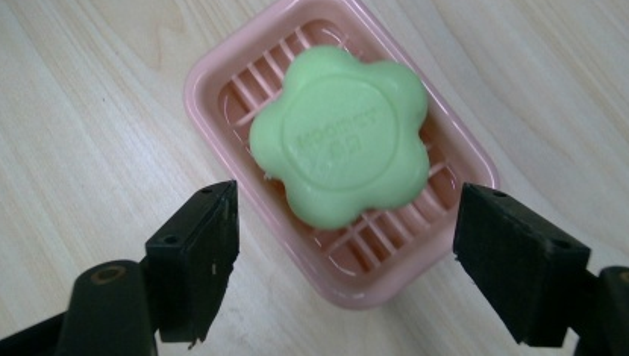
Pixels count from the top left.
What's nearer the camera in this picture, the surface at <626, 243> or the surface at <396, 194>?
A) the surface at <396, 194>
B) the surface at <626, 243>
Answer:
A)
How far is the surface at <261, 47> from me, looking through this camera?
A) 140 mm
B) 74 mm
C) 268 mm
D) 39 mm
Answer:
A)
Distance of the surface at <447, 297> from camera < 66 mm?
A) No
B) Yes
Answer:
A)
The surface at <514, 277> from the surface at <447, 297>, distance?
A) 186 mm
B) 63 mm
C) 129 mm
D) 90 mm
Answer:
D)
